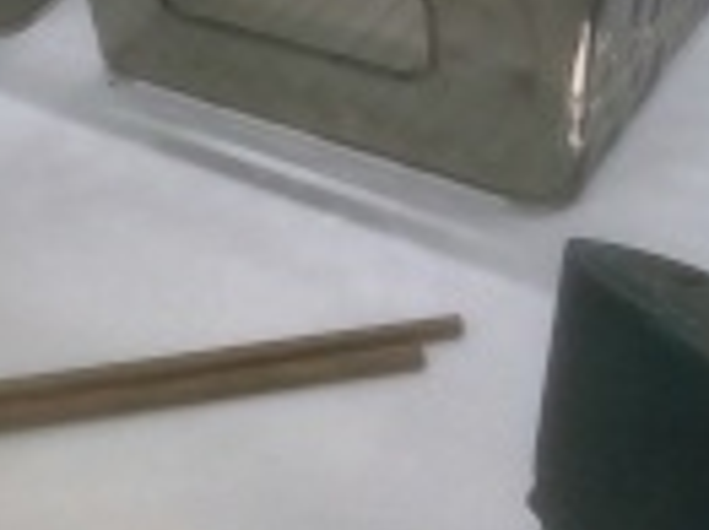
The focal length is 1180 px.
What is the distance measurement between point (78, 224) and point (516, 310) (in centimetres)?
11.6

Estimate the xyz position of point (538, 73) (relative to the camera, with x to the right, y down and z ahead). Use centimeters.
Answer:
(3.9, -4.3, 27.8)

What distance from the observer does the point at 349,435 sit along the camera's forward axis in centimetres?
26.2

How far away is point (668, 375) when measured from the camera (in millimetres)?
92

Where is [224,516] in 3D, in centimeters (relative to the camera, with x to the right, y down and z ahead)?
(-2.8, 5.3, 24.9)

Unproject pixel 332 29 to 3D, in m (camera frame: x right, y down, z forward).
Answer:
(-0.007, -0.064, 0.324)

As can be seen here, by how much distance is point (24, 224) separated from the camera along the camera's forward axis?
1.036 feet

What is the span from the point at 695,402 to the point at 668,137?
244mm

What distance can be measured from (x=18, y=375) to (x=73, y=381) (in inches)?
0.67

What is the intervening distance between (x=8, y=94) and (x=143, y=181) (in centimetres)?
6.7

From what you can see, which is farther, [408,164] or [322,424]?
[408,164]

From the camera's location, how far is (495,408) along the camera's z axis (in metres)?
0.267

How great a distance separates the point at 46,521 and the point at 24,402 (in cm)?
3.1

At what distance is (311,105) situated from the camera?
322 millimetres

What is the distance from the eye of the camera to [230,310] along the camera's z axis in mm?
290

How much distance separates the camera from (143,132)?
0.340 metres

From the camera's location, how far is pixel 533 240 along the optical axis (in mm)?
302

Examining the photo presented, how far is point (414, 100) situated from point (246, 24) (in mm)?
58

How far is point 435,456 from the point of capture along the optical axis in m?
0.258

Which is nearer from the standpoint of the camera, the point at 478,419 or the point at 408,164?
the point at 478,419
